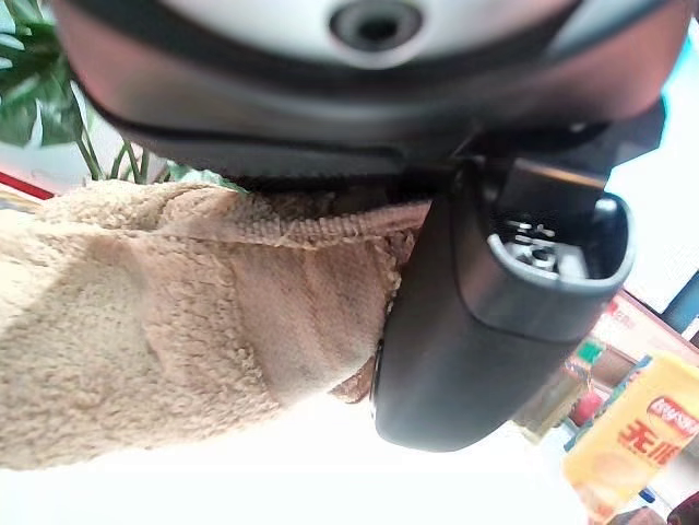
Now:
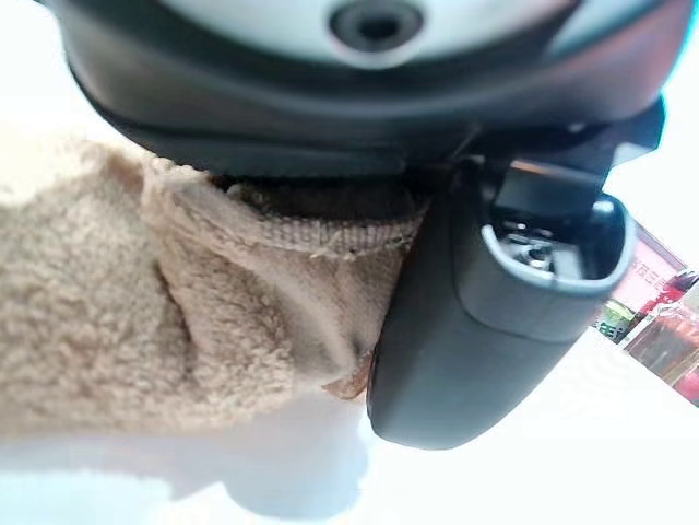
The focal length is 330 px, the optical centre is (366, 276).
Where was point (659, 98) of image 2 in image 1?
on the gripper
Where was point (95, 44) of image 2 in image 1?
on the gripper
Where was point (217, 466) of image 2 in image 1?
out of view
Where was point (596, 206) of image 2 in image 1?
on the gripper
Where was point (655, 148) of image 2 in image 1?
on the gripper
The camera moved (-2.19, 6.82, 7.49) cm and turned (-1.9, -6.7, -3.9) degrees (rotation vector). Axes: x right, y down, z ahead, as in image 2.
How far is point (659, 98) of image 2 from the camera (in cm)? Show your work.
In image 1: it moves with the camera, so can't triangulate
Depth by eye ≈ 5.3 cm
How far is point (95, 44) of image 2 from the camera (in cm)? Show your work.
In image 1: it moves with the camera, so can't triangulate
Depth by eye ≈ 4.2 cm
